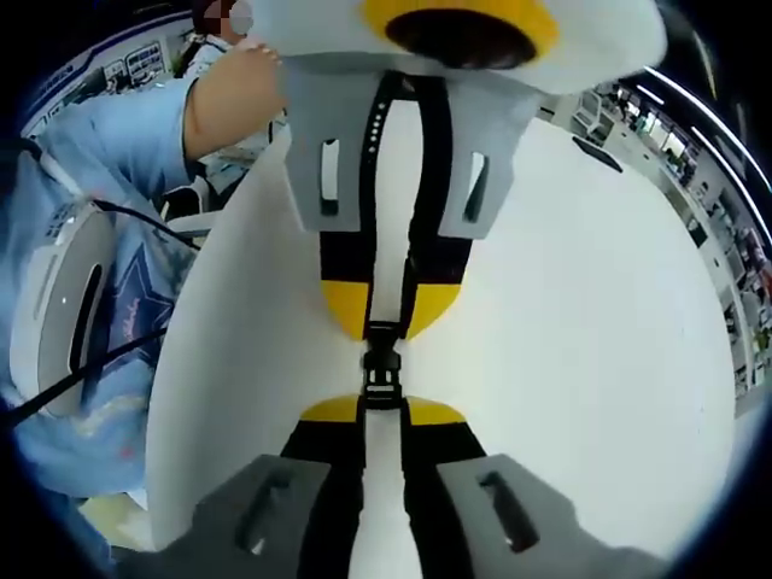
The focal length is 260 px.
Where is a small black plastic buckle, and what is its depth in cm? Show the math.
Location: (381, 362)
Edges: (363, 366), (399, 366)
Span in pixels = 399 - 363 = 36 px
Physical span ~ 1.9 cm
Distance = focal length * physical span / span in pixels = 260 * 1.9 / 36 = 13.7 cm
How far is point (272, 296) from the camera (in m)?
0.150
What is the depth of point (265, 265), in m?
0.162
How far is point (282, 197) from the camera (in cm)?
19.9
